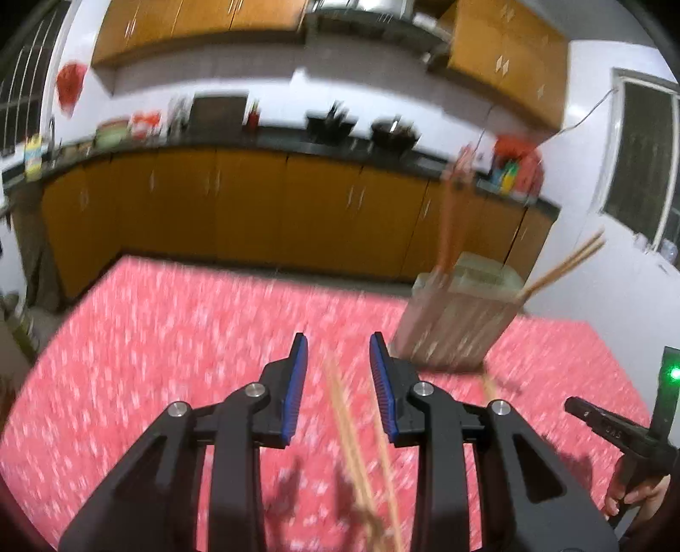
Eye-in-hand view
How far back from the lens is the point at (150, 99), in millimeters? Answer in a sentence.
The camera sees the point at (150, 99) at a depth of 1237 millimeters.
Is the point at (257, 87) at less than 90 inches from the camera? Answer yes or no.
yes
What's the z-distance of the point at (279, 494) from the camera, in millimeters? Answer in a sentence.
Relative to the camera, the point at (279, 494) sits at a depth of 163 millimeters.
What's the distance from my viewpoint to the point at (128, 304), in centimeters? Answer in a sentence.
The distance between the lens and the point at (128, 304) is 29.5 centimeters.
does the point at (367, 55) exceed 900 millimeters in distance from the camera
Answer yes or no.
yes
